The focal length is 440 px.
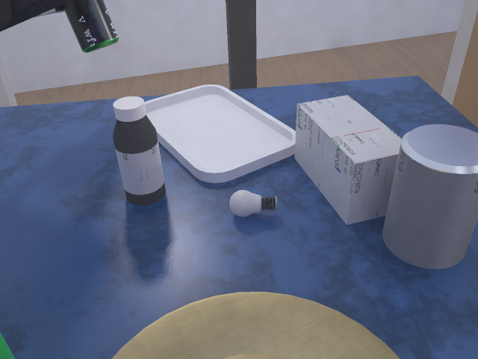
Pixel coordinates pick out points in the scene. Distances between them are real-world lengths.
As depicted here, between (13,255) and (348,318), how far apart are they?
0.315 metres

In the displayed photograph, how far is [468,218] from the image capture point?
1.178 feet

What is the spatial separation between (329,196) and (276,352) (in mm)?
193

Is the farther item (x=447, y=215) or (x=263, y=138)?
(x=263, y=138)

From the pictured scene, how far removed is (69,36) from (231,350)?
304.1 centimetres

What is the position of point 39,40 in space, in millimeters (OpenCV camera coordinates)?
(-1302, -911, 2906)

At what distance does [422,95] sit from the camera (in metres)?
0.684

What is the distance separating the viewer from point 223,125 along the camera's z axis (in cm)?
62.0

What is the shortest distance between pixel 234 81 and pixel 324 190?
1.361 metres

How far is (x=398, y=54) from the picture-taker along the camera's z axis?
11.151 ft

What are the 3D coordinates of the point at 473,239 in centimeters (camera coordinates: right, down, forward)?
(22.4, 5.7, 42.4)

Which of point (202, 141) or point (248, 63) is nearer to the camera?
point (202, 141)

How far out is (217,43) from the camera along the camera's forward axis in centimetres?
326.7

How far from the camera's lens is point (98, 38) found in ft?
1.939

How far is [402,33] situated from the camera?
3.677 meters

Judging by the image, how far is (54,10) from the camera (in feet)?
1.920
